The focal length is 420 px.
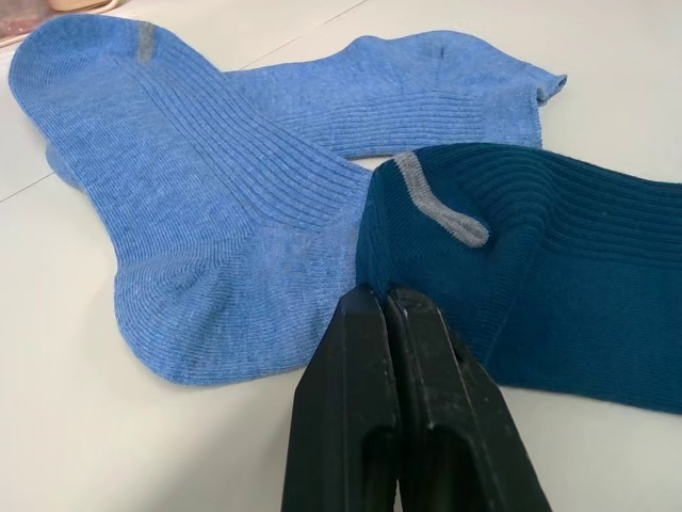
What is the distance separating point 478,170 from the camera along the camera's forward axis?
117 millimetres

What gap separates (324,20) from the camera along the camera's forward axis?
24.9cm

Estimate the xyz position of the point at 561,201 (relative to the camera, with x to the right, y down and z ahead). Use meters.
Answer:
(0.063, -0.016, 0.120)

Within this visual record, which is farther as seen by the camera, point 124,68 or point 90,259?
point 124,68

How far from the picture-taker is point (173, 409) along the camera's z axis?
10.7 centimetres

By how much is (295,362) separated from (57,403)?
0.07 metres

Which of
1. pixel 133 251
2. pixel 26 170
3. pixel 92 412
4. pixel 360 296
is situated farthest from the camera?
pixel 26 170

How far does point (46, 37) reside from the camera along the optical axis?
0.20m

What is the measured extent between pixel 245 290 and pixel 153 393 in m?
0.04

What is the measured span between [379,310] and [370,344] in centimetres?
1.1

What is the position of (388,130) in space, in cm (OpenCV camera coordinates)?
(1.9, -5.1, 17.1)

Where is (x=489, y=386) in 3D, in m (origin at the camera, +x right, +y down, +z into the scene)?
(0.022, 0.019, 0.063)

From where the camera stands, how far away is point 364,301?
0.08 meters

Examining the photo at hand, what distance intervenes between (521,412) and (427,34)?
0.19 m

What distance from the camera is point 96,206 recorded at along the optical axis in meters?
0.15

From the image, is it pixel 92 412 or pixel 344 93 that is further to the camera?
pixel 344 93

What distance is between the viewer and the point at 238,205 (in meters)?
0.14

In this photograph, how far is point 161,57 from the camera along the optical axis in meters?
0.20

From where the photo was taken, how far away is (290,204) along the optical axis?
5.65 inches

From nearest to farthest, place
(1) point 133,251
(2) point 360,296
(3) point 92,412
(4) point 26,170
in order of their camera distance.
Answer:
(2) point 360,296 → (3) point 92,412 → (1) point 133,251 → (4) point 26,170

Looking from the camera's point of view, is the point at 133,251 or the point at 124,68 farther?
the point at 124,68

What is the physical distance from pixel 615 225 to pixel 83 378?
155 mm

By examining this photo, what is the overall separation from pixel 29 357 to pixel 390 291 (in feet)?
0.35
